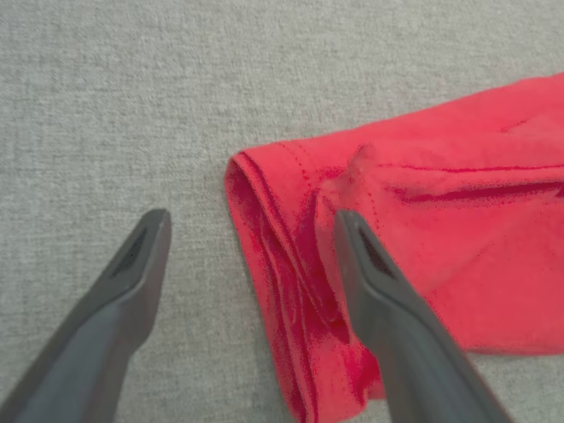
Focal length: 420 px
The surface at (300, 346) lies at roughly 0.130 m from the camera.
The z-distance from the camera to the surface at (70, 45) is 0.137 m.
In this image, the depth of the surface at (379, 78) is roughly 0.181 m.
Measured from the camera, the surface at (139, 112) is 0.138 m away.
The direct distance between the surface at (54, 419) and the surface at (234, 120) works out to 0.113 m.
From the camera's viewpoint, the farther of the surface at (54, 419) and the surface at (234, 120) is the surface at (234, 120).
The surface at (79, 210) lies at roughly 0.122 m from the camera.
A string stretched from the surface at (379, 78) to the surface at (139, 112) would measure 0.102 m.
